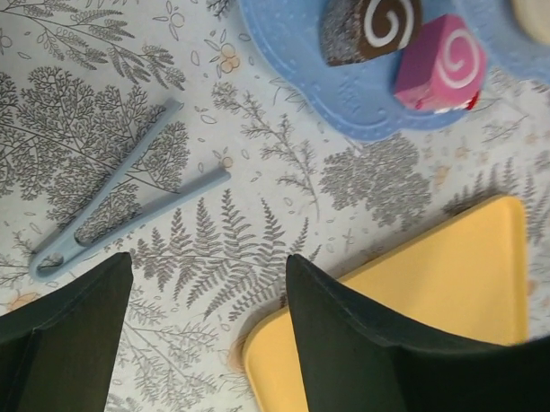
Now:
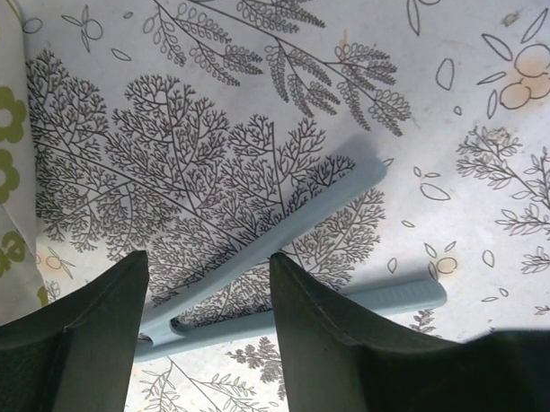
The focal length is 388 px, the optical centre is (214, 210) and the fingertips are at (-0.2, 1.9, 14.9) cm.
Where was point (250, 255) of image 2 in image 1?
[120, 175]
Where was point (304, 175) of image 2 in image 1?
[141, 118]
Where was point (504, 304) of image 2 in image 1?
[261, 181]
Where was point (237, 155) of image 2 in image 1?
[101, 110]
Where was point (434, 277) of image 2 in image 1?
[224, 170]
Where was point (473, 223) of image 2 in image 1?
[231, 135]
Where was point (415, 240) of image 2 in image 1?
[208, 149]
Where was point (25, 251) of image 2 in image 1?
out of view
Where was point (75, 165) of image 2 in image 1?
out of view
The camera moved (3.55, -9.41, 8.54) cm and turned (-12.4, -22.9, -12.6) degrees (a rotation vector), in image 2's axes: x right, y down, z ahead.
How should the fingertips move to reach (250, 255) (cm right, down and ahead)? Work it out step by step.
In image 1: (120, 175)
Lens distortion: small
Without the rotation = (120, 175) rotated by (12.4, 22.9, 12.6) degrees = (296, 85)
Disparity in y = 85 - 255 = -170 px
Pixels from centre = 85 - 210 = -125 px
Depth = (focal length * move down - pixels from centre * move ahead) / disparity = (388 * (-9.41) - (-125) * 8.54) / (-170) = (-3651.08 - (-1067.5)) / (-170) = -2583.58 / (-170) = 15.2 cm
Right of the camera = (x - centre x) * depth / focal length = (250 - 214) * 15.2 / 388 = 1.4 cm
Down from the camera = (y - centre y) * depth / focal length = (255 - 210) * 15.2 / 388 = 1.8 cm
From the fingertips = (right, down, depth) - fingertips = (1.4, 1.8, 15.2) - (-0.2, 1.9, 14.9) = (1.6, -0.1, 0.3) cm
Would the fingertips close on that exact spot? yes
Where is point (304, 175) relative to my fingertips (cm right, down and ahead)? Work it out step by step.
In image 1: (141, 118)
Lens distortion: small
Without the rotation = (141, 118) rotated by (12.4, 22.9, 12.6) degrees = (333, 23)
Disparity in y = 23 - 175 = -152 px
Pixels from centre = 23 - 210 = -187 px
Depth = (focal length * move down - pixels from centre * move ahead) / disparity = (388 * (-9.41) - (-187) * 8.54) / (-152) = (-3651.08 - (-1596.98)) / (-152) = -2054.1 / (-152) = 13.5 cm
Right of the camera = (x - centre x) * depth / focal length = (304 - 214) * 13.5 / 388 = 3.1 cm
Down from the camera = (y - centre y) * depth / focal length = (175 - 210) * 13.5 / 388 = -1.2 cm
From the fingertips = (right, down, depth) - fingertips = (3.1, -1.2, 13.5) - (-0.2, 1.9, 14.9) = (3.3, -3.1, -1.4) cm
Would the fingertips close on that exact spot? no
